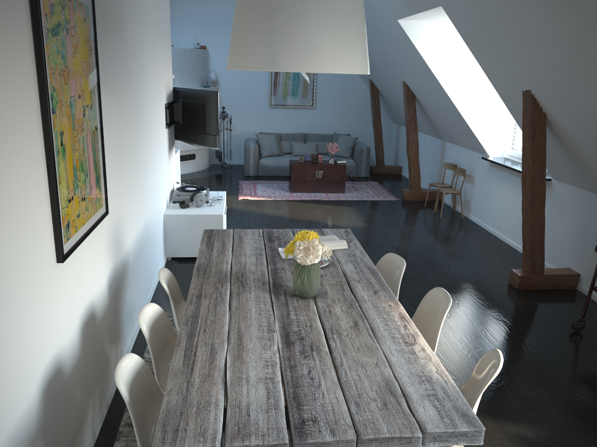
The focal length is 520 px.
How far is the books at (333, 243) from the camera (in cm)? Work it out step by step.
Opposite edges: (320, 242), (345, 241)
Physical size ~ 17.9 cm
Size in the image = sqrt((345 - 320)**2 + (242 - 241)**2) = 25 px
Depth = focal length * physical size / size in the image = 520 * 17.9 / 25 = 372.3 cm
